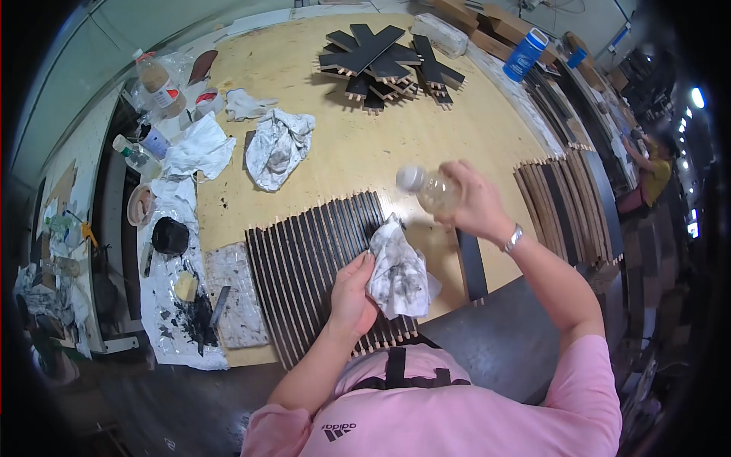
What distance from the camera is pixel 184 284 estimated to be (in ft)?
1.311

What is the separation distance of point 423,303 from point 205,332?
0.488m

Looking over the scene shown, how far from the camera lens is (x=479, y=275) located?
49.1cm

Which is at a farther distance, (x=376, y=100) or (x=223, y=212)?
(x=376, y=100)

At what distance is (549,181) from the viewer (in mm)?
468

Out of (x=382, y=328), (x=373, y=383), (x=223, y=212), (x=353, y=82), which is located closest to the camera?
(x=373, y=383)

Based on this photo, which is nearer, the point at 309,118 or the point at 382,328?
the point at 382,328

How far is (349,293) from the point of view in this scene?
29.8 centimetres

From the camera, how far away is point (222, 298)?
376mm

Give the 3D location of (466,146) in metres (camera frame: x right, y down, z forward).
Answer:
(0.292, -0.216, 0.595)

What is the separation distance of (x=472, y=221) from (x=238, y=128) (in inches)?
23.79

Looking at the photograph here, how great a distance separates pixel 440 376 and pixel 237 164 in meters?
0.642

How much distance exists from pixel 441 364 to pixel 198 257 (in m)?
0.591

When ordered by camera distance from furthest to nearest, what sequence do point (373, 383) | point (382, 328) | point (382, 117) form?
1. point (382, 117)
2. point (382, 328)
3. point (373, 383)

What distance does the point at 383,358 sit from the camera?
40.6 cm

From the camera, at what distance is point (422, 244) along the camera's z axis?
0.510 meters

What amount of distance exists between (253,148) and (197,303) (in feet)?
1.295

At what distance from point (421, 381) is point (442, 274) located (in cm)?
24.2

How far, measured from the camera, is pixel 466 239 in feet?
1.664

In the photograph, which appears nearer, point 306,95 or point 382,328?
point 382,328

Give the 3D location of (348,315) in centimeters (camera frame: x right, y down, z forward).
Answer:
(-2.0, 12.5, 29.6)

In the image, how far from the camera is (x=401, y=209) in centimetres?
52.6

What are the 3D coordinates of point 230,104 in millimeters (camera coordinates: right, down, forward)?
(-383, -340, 531)
